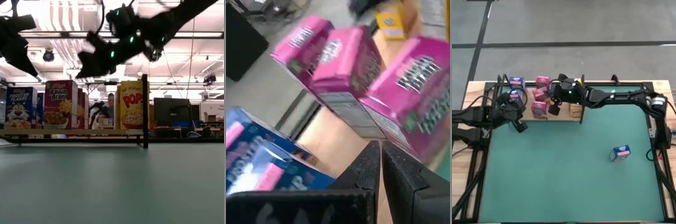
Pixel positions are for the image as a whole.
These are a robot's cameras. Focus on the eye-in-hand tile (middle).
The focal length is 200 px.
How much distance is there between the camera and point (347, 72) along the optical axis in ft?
0.560

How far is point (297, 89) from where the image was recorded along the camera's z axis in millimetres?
1853

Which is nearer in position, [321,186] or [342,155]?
[321,186]

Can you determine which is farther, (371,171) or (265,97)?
(265,97)

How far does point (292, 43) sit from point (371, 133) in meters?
0.138

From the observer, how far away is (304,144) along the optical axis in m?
0.313

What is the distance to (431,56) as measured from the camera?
13.4 centimetres

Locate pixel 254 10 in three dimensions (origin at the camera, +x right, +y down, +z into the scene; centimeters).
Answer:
(-114.1, -140.3, 292.4)

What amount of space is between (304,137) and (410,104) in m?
0.221

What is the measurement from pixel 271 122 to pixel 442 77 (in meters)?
1.777

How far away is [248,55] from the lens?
236.2cm

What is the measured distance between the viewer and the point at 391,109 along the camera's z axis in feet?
0.422

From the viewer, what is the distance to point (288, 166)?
0.498 ft

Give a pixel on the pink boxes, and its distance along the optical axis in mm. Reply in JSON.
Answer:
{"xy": [422, 93], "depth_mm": 129}

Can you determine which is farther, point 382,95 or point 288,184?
point 288,184

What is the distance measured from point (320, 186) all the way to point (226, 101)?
2.427 m

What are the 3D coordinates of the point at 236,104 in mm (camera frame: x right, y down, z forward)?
(-1026, -79, 2195)

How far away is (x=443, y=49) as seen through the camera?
0.440 ft
